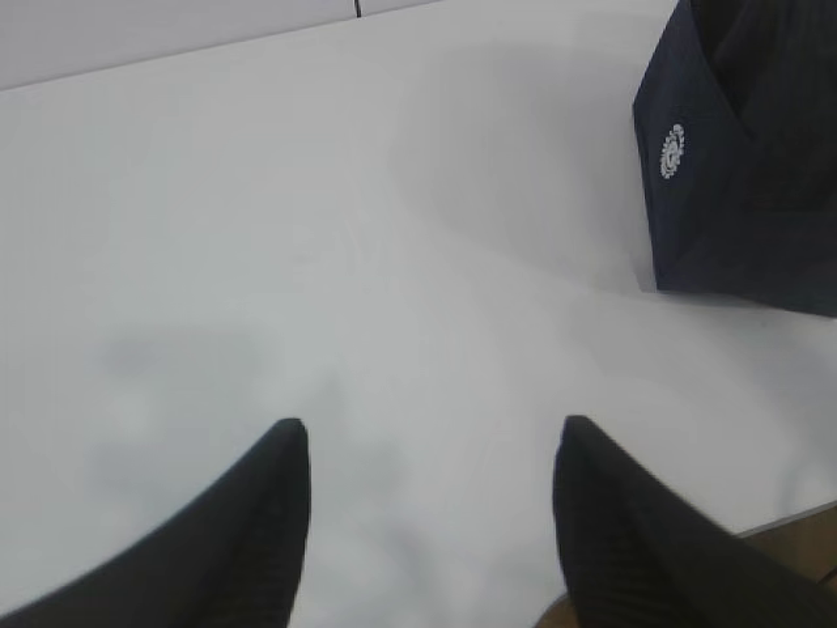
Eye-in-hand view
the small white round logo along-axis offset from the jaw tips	33.8cm
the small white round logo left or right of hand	right
